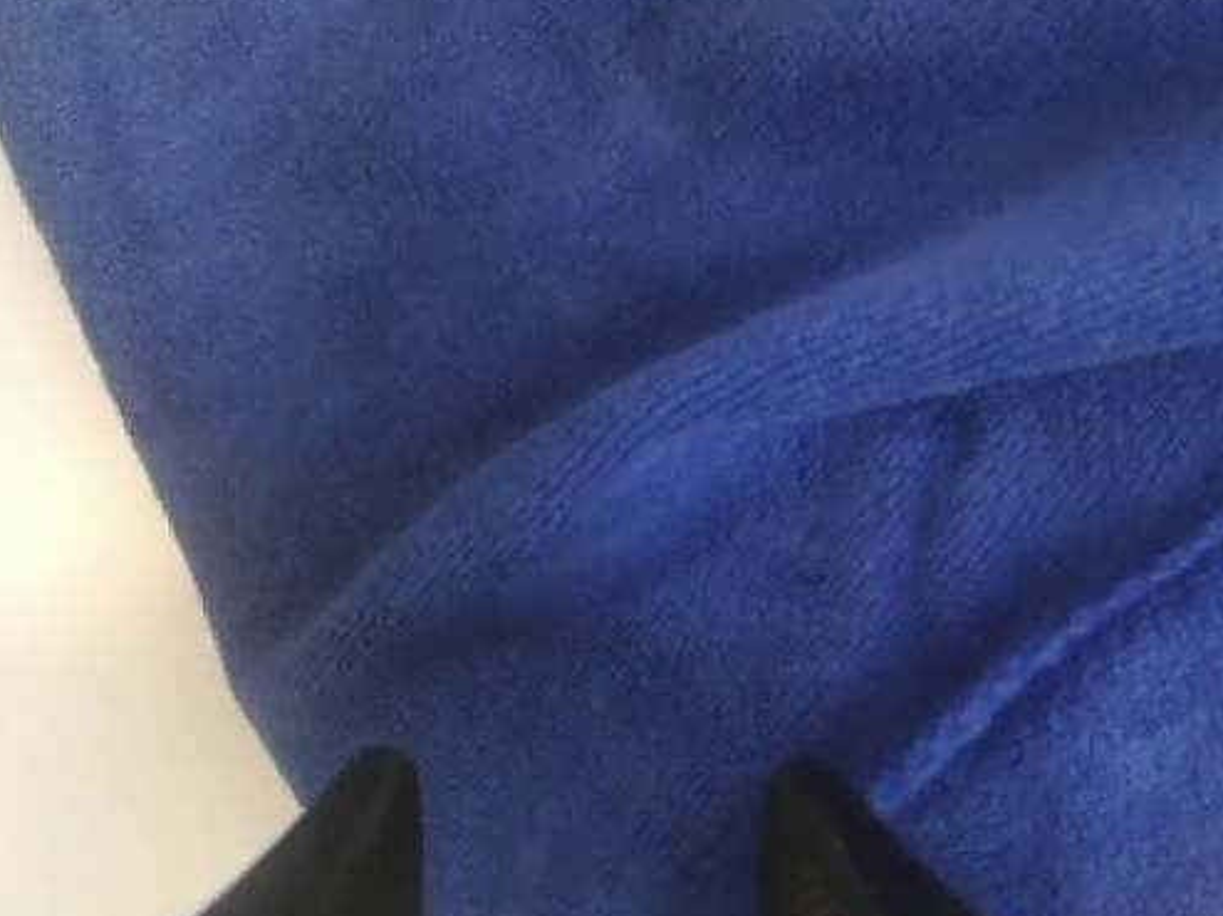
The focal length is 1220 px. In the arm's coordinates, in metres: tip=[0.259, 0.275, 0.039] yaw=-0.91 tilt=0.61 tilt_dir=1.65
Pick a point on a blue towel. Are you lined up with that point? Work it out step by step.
Blue towel: at (659, 389)
Going straight down, the gripper lands at: (638, 820)
Error right in the picture ≈ 0.006 m
Error up in the picture ≈ 0.045 m
Picture right, in the arm's axes = (cos(yaw), sin(yaw)) = (cos(-0.91), sin(-0.91)) = (0.614, -0.790)
Picture up, in the arm's axes = (-sin(yaw), cos(yaw)) = (0.790, 0.614)
Move = error right × picture right + error up × picture up = 0.006 × (0.614, -0.790) + 0.045 × (0.790, 0.614) = (0.039, 0.023) m
Target = tip + move = (0.259, 0.275) + (0.039, 0.023) = (0.298, 0.298) m
Distance to move = √(0.039² + 0.023²) = 0.045 m
Lined up (within 0.02 m)? 0.045 ≥ 0.02, so no
